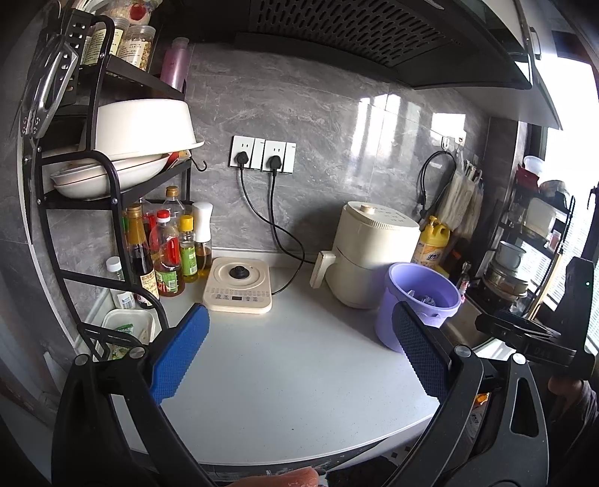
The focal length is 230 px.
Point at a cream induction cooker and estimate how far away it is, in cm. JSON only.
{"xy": [238, 284], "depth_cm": 58.2}
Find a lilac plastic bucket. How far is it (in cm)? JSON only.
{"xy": [404, 278], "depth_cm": 55.3}
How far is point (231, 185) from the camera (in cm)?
61.7
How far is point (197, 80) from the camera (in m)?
0.46
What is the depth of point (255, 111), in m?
0.54
